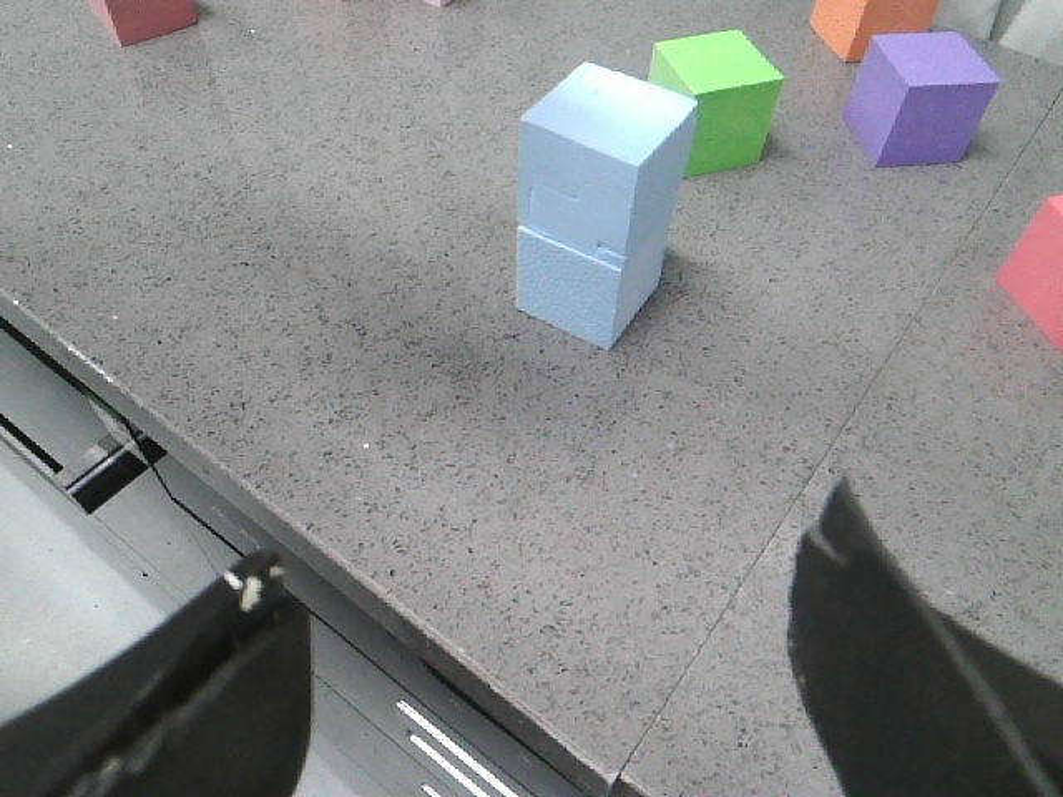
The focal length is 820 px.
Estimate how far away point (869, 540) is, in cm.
12.4
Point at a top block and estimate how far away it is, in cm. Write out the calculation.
Location: (607, 140)
Edges: (575, 250), (622, 73)
Size in pixels = sqrt((622 - 575)^2 + (250 - 73)^2) = 183 px
Actual size: about 8.4 cm
Depth = focal length * actual size / size in pixels = 820 * 8.4 / 183 = 37.6 cm
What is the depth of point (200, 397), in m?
0.409
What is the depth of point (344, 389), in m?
0.415
